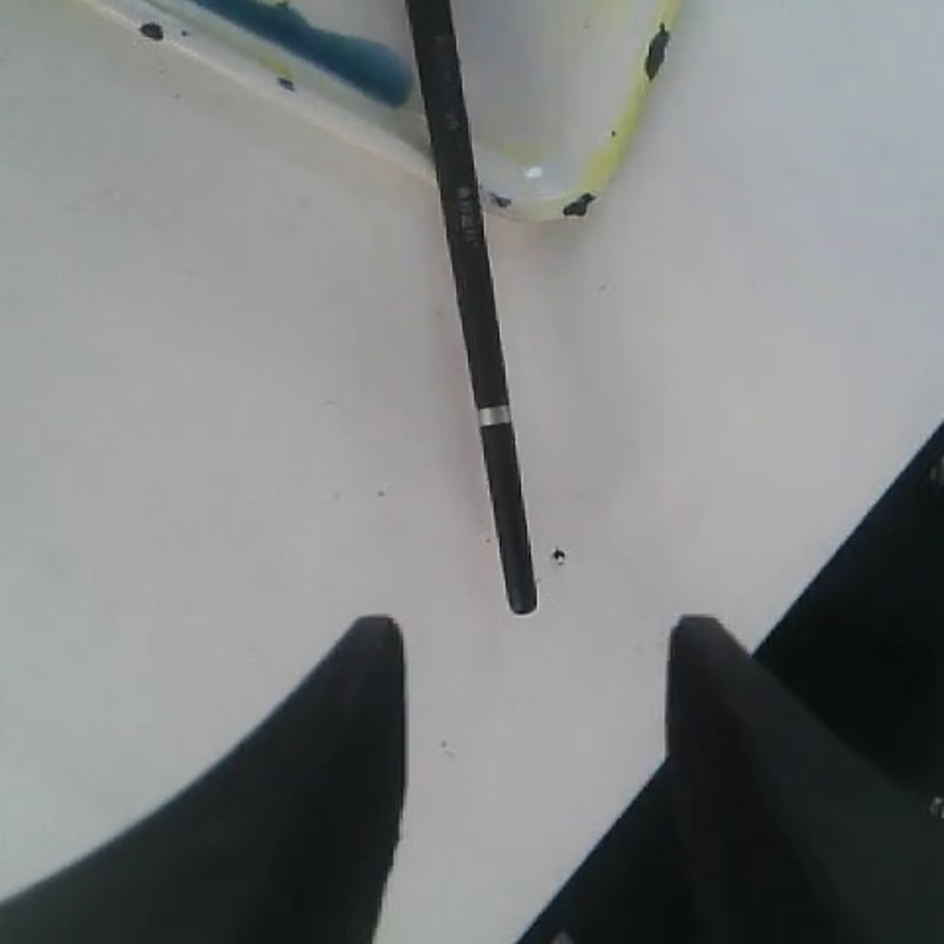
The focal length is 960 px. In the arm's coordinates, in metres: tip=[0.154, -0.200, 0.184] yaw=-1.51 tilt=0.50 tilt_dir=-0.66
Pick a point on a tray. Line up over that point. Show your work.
Tray: pixel (559, 69)
Spot straight below the gripper: (330, 546)
Error right in the picture ≈ 0.066 m
Error up in the picture ≈ 0.140 m
Picture right, in the arm's axes = (cos(yaw), sin(yaw)) = (cos(-1.51), sin(-1.51)) = (0.061, -0.998)
Picture up, in the arm's axes = (-sin(yaw), cos(yaw)) = (0.998, 0.061)
Move = error right · picture right + error up · picture up = 0.066 · (0.061, -0.998) + 0.140 · (0.998, 0.061) = (0.144, -0.057) m
New position = tip + move = (0.154, -0.200) + (0.144, -0.057) = (0.298, -0.257) m
Length of the move = √(0.144² + (-0.057)²) = 0.155 m
Lined up before moving (within 0.02 m)? 0.155 ≥ 0.02, so no
